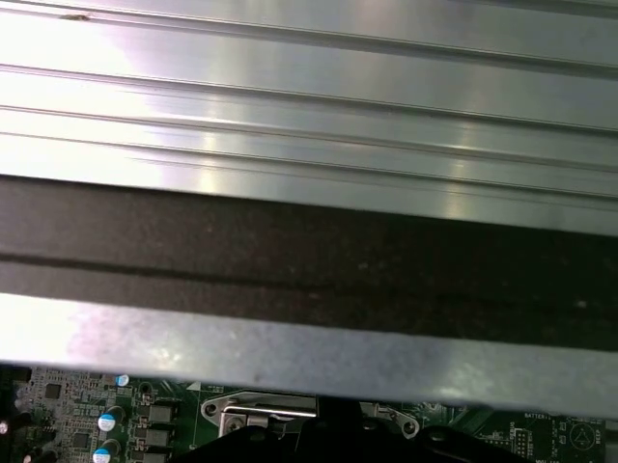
I need to know: is the point at (11, 232) over 8.3 cm from the camera?
=> nope
Tell me how far it is between the point at (535, 221) and the point at (449, 375). Report lengths in cm. Digits only.
=> 20.7
Report the depth value at the point at (72, 87). Report lengths in cm. Digits only.
=> 21.5
